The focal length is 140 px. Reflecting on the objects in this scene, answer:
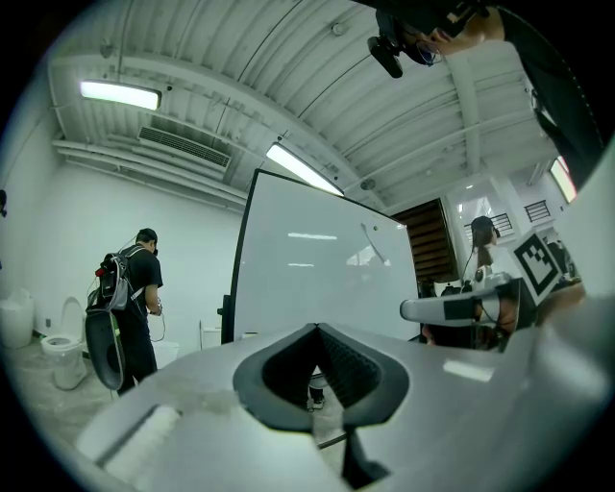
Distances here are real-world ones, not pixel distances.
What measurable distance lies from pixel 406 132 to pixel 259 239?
1.97m

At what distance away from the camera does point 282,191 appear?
2.125ft

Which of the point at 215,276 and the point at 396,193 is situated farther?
the point at 396,193

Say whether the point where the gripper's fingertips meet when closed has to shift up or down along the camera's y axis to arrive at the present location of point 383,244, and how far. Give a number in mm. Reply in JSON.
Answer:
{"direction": "up", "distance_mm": 76}

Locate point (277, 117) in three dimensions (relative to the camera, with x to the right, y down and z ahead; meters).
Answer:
(-0.310, -1.251, 1.095)

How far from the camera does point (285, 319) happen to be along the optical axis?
50.1 cm

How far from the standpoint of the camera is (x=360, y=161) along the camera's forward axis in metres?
1.70

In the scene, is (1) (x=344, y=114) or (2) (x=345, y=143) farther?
(2) (x=345, y=143)

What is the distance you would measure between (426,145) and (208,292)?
339.6 centimetres

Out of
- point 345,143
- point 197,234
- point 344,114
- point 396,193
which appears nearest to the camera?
point 344,114

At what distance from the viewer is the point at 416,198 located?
2.02m

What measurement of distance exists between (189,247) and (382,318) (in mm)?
2477

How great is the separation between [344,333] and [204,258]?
94.96 inches

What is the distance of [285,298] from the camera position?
20.61 inches

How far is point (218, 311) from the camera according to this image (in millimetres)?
414

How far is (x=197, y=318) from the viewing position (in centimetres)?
163.9

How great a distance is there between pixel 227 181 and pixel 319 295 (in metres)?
2.43

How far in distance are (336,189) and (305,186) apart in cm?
122.1

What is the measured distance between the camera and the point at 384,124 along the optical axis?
3.923 ft

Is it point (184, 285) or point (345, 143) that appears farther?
point (184, 285)

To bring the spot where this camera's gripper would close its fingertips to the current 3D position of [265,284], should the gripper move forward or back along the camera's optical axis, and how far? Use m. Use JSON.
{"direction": "forward", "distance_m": 0.395}

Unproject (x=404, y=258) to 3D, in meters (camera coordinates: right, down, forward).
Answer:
(0.667, 0.077, 0.920)

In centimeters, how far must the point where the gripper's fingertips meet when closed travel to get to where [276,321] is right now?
44.8

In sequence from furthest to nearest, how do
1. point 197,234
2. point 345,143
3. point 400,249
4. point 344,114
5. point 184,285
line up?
point 197,234
point 184,285
point 345,143
point 344,114
point 400,249

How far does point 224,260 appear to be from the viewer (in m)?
2.05

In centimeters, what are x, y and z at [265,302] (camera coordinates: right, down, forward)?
(-15.6, 19.3, 48.7)

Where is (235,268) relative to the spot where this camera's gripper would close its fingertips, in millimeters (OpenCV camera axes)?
(-265, 18, 362)
